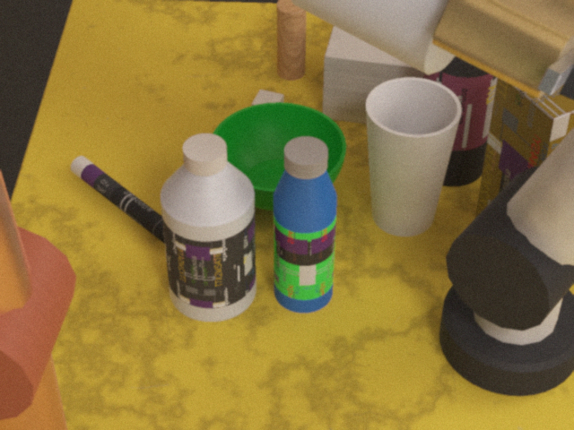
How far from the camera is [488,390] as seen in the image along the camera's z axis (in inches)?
33.17

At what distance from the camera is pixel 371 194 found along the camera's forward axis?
3.136ft

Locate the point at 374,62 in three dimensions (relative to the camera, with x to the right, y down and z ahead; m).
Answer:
(0.074, -0.130, 1.014)

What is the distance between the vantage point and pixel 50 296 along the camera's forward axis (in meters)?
0.631

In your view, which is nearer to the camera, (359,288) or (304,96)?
(359,288)

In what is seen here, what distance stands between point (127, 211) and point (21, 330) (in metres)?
0.365

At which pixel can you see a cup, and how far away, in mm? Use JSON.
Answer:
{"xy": [409, 158], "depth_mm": 891}

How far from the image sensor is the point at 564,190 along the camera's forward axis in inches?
28.34

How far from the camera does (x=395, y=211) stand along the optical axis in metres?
0.939

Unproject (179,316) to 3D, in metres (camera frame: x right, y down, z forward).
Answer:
(-0.081, 0.077, 0.898)

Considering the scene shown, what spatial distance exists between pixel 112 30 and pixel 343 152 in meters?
0.324

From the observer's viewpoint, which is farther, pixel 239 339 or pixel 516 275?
pixel 239 339

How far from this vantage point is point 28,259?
630mm

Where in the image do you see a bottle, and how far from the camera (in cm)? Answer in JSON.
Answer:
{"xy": [209, 233], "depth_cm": 82.9}

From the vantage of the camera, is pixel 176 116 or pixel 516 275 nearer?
pixel 516 275

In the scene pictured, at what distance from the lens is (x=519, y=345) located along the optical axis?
0.833m

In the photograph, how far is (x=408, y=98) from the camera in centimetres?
93.4

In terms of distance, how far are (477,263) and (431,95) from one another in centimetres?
18.9

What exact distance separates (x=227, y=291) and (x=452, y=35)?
0.433 metres
